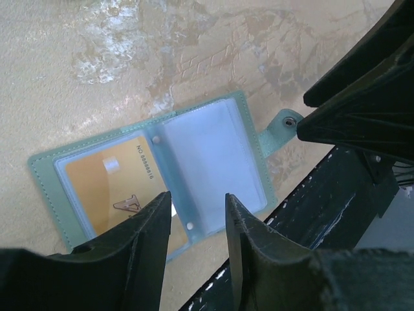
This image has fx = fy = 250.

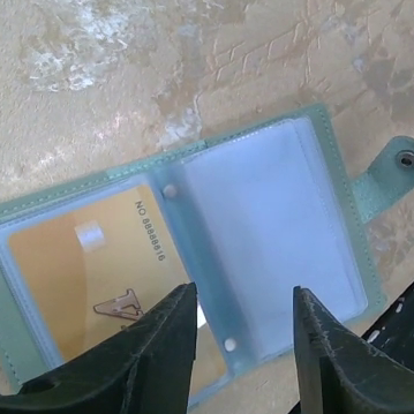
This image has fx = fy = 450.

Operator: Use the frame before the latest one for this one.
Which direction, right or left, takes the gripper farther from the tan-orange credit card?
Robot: Right
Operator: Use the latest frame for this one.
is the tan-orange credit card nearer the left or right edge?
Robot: Left
